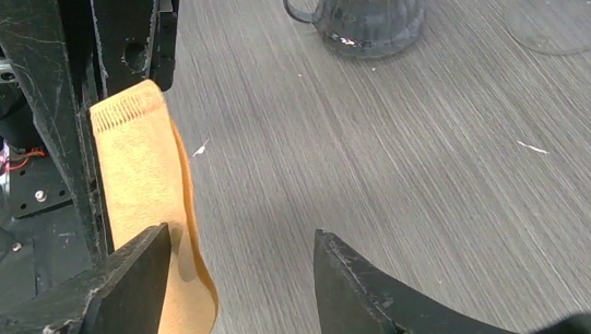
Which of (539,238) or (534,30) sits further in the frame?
(534,30)

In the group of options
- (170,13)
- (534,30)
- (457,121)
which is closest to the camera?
(170,13)

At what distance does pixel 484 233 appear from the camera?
385 millimetres

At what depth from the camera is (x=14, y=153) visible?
0.45 m

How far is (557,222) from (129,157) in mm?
354

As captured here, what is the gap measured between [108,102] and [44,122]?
2.3 centimetres

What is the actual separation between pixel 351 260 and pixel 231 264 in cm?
28.9

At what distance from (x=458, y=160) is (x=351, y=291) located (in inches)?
13.82

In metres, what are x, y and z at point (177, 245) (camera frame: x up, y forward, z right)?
(-0.025, 0.150, -0.039)

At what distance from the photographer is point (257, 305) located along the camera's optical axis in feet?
1.22

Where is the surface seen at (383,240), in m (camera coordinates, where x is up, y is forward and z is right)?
(-0.060, 0.389, 0.070)

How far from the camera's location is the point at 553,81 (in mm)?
452

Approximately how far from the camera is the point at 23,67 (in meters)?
0.13

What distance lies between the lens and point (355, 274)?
10.3 cm

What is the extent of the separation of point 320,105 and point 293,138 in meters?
0.04

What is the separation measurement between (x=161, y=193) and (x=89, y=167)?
28 millimetres

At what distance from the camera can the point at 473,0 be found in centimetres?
51.3

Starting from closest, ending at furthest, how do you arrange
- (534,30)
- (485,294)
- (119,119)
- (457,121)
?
1. (119,119)
2. (485,294)
3. (457,121)
4. (534,30)

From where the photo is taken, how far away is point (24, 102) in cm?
40.9

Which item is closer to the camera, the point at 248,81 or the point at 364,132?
the point at 364,132

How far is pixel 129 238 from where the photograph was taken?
15.1 centimetres

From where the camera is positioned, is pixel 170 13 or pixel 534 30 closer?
pixel 170 13

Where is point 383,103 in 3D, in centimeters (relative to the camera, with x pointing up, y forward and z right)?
(6.0, 45.9, 8.2)
